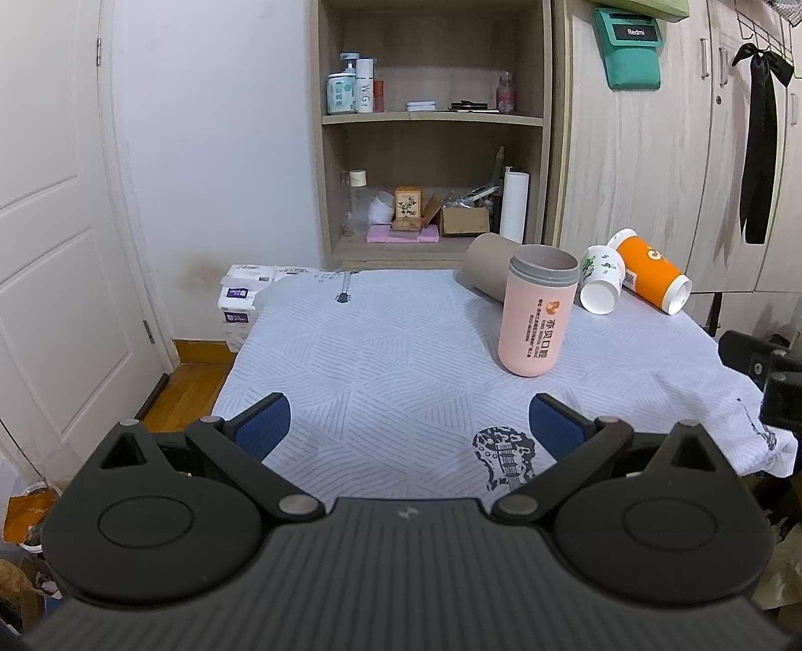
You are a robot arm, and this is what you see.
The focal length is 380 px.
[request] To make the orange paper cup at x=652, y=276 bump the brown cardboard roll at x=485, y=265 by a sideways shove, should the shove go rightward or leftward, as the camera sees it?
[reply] Leftward.
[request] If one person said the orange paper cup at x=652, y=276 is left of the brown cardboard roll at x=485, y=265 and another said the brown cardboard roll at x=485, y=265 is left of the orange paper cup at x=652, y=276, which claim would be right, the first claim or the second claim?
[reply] The second claim.
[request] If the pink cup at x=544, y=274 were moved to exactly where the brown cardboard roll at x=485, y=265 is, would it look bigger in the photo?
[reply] No.
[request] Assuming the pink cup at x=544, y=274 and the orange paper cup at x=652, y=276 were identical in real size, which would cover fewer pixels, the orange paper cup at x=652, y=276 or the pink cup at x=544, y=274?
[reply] The orange paper cup.
